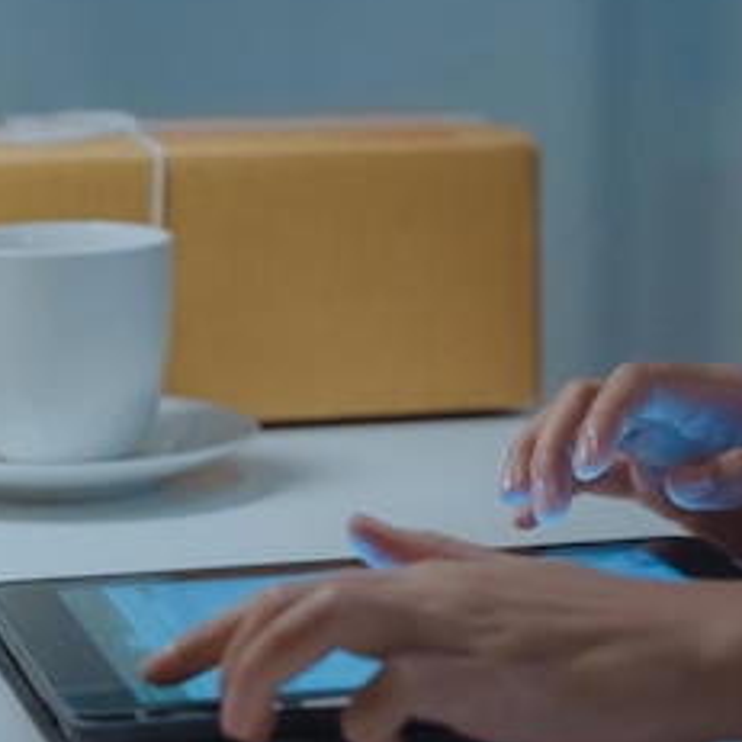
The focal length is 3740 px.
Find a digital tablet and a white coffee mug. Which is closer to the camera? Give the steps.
Digital tablet: pixel (178, 724), depth ≈ 107.7 cm
White coffee mug: pixel (43, 335), depth ≈ 139.1 cm
Compare the depths: 107.7 < 139.1
Closer: digital tablet
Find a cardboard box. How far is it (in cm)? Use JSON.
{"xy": [252, 252], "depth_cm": 154.8}
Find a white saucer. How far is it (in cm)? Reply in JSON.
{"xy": [62, 480], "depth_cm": 137.8}
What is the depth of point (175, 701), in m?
1.09
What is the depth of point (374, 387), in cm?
156.5
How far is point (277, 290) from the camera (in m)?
1.55
